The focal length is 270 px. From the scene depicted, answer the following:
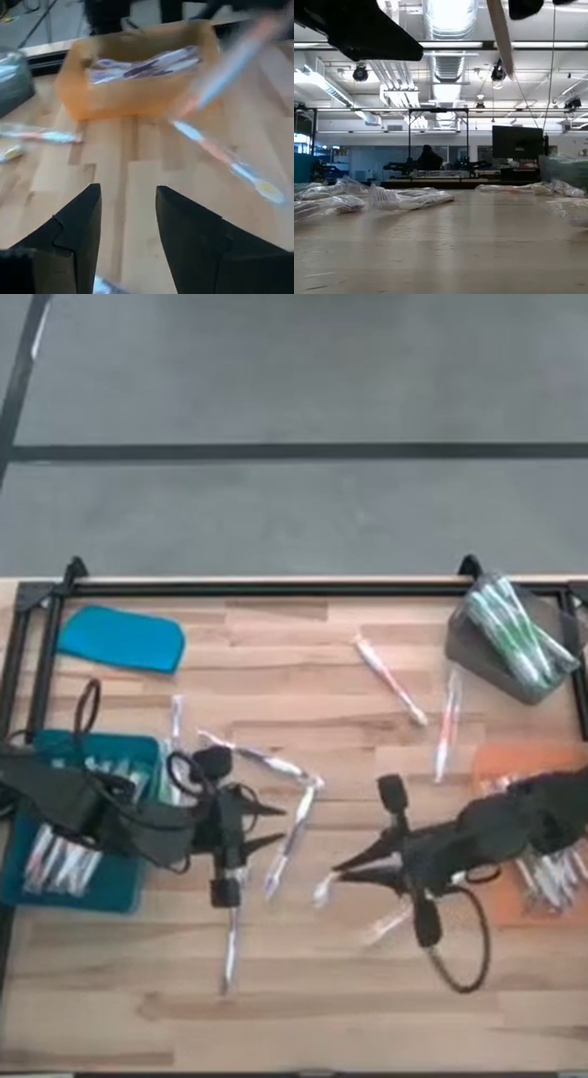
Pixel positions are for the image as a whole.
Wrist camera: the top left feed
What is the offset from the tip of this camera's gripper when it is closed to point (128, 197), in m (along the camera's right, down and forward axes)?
(-0.015, 0.039, 0.203)

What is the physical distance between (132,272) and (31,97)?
39.6 cm

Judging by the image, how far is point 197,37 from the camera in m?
0.50

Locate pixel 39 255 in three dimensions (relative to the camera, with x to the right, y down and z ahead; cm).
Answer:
(-1.5, 1.6, 3.6)

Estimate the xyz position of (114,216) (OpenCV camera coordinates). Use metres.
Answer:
(-0.037, 0.079, 0.295)

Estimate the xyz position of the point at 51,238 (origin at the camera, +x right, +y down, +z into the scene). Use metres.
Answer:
(-0.023, 0.022, 0.061)

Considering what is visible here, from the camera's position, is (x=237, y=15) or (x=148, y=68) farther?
(x=237, y=15)

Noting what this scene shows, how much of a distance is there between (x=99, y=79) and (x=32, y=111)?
14.1 centimetres

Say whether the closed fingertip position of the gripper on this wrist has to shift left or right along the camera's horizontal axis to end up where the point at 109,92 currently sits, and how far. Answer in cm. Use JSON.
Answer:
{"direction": "left", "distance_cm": 4.8}

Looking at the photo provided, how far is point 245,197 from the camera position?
0.986 feet

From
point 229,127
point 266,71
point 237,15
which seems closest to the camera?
point 229,127

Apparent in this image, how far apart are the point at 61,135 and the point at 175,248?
0.35 metres

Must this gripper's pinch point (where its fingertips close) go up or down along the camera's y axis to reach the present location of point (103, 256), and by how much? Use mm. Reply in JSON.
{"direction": "down", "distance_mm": 91}

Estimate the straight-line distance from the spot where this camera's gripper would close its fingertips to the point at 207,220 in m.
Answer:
0.04

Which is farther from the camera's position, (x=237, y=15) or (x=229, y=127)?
(x=237, y=15)

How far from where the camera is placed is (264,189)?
306 mm

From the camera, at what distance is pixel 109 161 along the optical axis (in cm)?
35.7

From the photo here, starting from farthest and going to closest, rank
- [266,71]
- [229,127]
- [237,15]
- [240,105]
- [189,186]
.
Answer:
[237,15], [266,71], [240,105], [229,127], [189,186]

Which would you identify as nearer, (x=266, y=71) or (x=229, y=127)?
(x=229, y=127)

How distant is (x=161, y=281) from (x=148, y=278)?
12 millimetres

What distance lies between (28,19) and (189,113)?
4067 millimetres

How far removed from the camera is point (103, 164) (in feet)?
1.16

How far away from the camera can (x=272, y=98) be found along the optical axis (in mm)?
418

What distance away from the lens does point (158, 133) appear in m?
0.39

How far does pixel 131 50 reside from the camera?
529mm

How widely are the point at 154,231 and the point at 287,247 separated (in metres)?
0.12

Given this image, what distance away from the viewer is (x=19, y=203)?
317 mm
